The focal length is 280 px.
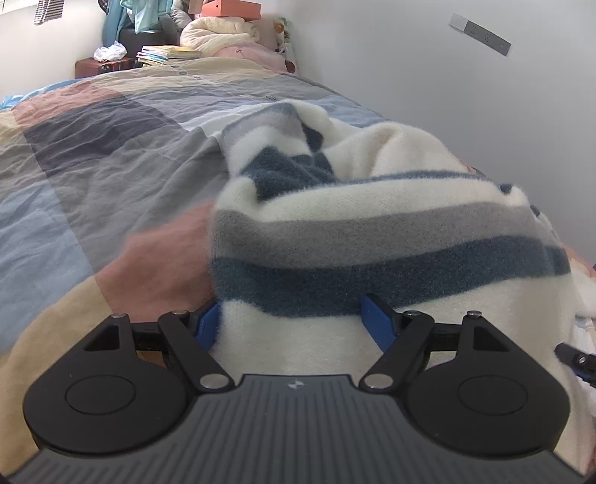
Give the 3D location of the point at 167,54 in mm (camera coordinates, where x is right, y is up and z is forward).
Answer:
(-628, 865, 1026)

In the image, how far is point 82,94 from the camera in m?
0.33

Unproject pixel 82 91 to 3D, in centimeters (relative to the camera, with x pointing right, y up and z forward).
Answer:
(-39.4, 26.2, 34.4)

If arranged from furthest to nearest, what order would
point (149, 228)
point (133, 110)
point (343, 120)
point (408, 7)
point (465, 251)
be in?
point (408, 7) → point (343, 120) → point (133, 110) → point (149, 228) → point (465, 251)

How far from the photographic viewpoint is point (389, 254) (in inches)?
5.76

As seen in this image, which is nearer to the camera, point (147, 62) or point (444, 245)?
point (444, 245)

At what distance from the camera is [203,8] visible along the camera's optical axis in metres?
1.22

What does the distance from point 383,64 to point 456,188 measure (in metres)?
1.52

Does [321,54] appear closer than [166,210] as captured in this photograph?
No

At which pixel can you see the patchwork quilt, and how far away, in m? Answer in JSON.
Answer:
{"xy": [93, 168], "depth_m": 0.222}

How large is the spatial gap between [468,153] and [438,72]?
1.571ft

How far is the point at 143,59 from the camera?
1.10m

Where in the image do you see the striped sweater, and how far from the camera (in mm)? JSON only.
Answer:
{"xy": [373, 238], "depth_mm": 148}

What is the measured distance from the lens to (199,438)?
40 millimetres

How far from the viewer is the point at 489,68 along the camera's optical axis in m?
1.00

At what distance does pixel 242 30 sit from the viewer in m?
1.29

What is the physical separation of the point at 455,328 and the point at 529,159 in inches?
63.85

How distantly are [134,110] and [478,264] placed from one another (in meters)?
0.42

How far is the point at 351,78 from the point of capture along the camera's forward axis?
1447 millimetres
